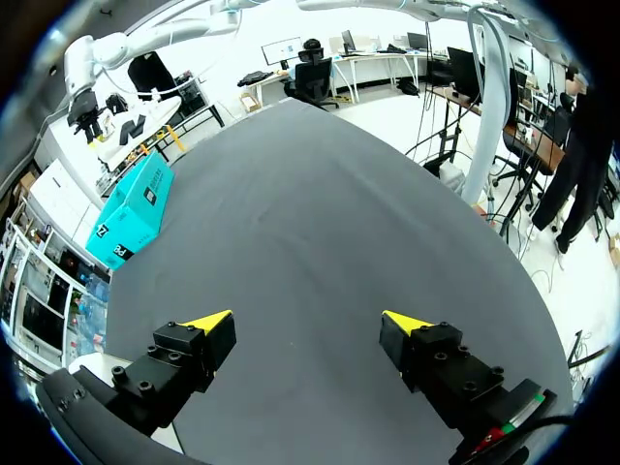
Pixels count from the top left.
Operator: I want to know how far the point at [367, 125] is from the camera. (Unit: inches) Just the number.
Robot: 79.6
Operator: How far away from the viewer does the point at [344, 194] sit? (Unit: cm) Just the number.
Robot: 38.7
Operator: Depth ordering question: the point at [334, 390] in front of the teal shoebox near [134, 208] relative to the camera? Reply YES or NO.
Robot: YES
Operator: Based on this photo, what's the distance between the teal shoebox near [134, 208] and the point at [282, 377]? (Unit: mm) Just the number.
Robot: 554
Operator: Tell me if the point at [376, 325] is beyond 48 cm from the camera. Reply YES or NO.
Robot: NO
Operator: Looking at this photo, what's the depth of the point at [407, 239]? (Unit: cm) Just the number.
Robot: 29.7
